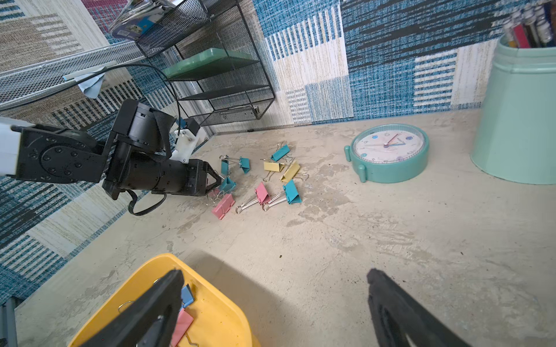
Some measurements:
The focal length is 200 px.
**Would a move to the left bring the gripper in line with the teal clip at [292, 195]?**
No

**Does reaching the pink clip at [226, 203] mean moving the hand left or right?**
Compared with the jaws, the pink clip at [226, 203] is off to the left.

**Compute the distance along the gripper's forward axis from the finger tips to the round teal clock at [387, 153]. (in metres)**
The axial distance from the jaws to the round teal clock at [387, 153] is 0.262 meters.

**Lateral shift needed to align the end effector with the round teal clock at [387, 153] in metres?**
Taken left-right from the claw, the round teal clock at [387, 153] is located 0.196 meters right.

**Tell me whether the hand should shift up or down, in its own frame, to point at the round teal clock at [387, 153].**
In the tool frame, pointing straight at the round teal clock at [387, 153] requires the gripper to move down.

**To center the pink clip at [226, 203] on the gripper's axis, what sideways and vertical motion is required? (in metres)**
Aligning the claw with the pink clip at [226, 203] in the gripper's own frame takes 0.111 meters left and 0.168 meters down.

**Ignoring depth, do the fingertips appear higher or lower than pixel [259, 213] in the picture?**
In the picture, the fingertips appear lower than pixel [259, 213].

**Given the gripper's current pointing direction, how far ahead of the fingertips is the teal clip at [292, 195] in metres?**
Counting only the direction the gripper points, the teal clip at [292, 195] is ahead of the jaw tips by 0.260 meters.

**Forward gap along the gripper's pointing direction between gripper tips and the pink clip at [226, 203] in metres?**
The gripper's remaining advance to be level with the pink clip at [226, 203] is 0.302 meters.

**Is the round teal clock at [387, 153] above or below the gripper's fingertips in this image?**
In the image, the round teal clock at [387, 153] is above the gripper's fingertips.

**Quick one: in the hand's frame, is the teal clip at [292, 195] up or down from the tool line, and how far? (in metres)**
The gripper's vertical error to the teal clip at [292, 195], expressed in its own frame, is 0.121 meters down.

